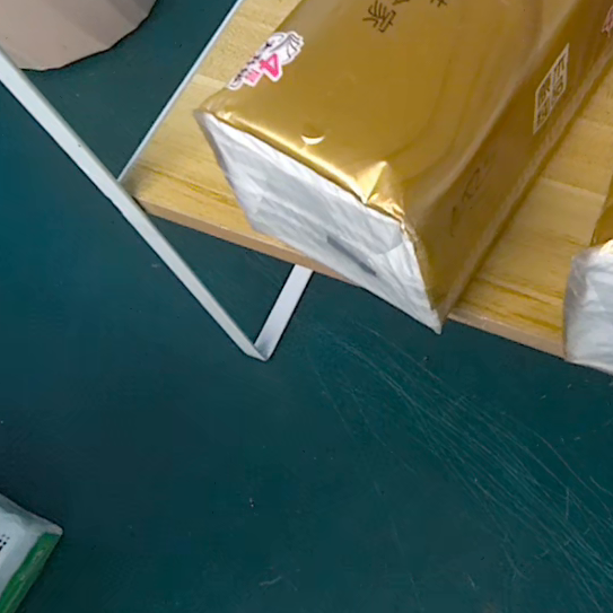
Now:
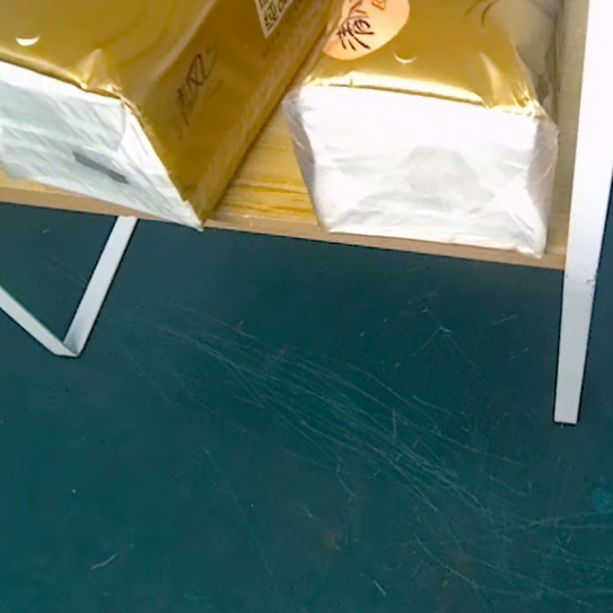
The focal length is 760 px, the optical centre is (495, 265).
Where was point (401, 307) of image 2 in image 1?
[588, 375]
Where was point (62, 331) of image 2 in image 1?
[254, 332]
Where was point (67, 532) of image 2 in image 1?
[239, 543]
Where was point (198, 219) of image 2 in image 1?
[439, 320]
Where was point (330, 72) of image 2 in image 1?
out of view
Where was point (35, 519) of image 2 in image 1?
[212, 522]
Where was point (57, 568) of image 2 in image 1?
[226, 578]
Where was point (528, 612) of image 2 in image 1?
out of view
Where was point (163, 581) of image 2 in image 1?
out of view
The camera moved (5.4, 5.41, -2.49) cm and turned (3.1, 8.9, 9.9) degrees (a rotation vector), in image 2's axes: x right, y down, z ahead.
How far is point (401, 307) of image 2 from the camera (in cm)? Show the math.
In image 1: (588, 375)
Lens distortion: small, but non-square pixels can throw off triangulation
Depth by eye ≈ 45.9 cm
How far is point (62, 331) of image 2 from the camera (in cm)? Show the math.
In image 1: (254, 332)
Lens distortion: small
Corrected for the turn = (254, 332) rotated by (-3.1, -8.9, -9.9) degrees = (135, 433)
Shift in y = 433 − 331 = 102 px
Pixels from centre = 433 − 265 = 168 px
Depth = (focal length × move down − pixels from centre × move ahead) ÷ shift = (760 × 5.41 − 168 × (-2.49)) ÷ 102 = (4111.6 − (-418.32)) ÷ 102 = 4529.92 ÷ 102 = 44.4 cm
